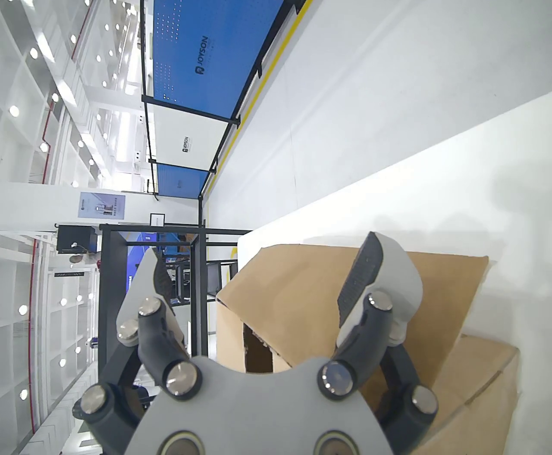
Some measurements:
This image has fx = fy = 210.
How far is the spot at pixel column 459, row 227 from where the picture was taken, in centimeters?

18.0 cm

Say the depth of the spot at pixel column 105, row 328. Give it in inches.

25.5 in

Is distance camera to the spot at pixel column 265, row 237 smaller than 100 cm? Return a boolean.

true

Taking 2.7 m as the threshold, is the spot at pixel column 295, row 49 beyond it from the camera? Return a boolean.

false

